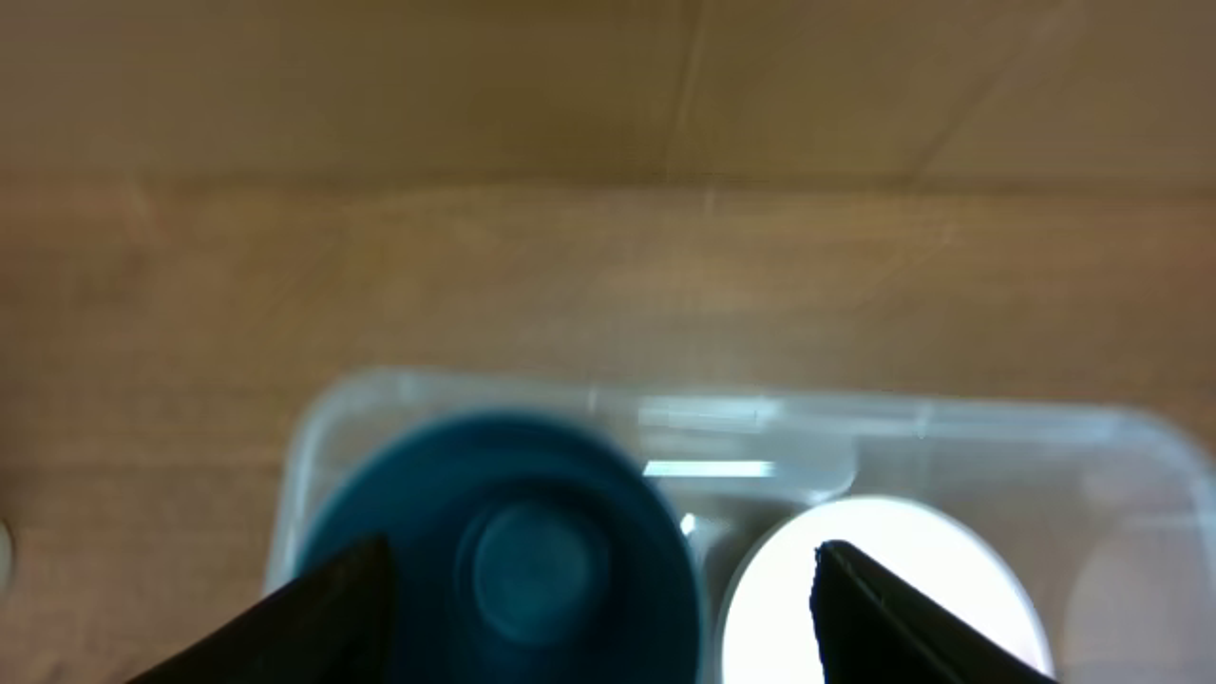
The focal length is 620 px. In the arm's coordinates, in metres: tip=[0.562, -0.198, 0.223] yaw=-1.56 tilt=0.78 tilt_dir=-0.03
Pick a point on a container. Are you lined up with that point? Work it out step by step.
Container: at (1074, 483)
Where the gripper would land if lowered vertically: (587, 552)
Gap right in the picture ~ 0.253 m
Gap up in the picture ~ 0.035 m
Picture right, in the arm's axes = (cos(yaw), sin(yaw)) = (cos(-1.56), sin(-1.56)) = (0.011, -1.000)
Picture up, in the arm's axes = (-sin(yaw), cos(yaw)) = (1.000, 0.011)
Move = gap right * picture right + gap up * picture up = 0.253 * (0.011, -1.000) + 0.035 * (1.000, 0.011) = (0.038, -0.253) m
Target = tip + move = (0.562, -0.198) + (0.038, -0.253) = (0.600, -0.451) m
Length of the move = sqrt(0.038**2 + (-0.253)**2) = 0.256 m
Lined up (within 0.02 m)? 0.256 >= 0.02, so no
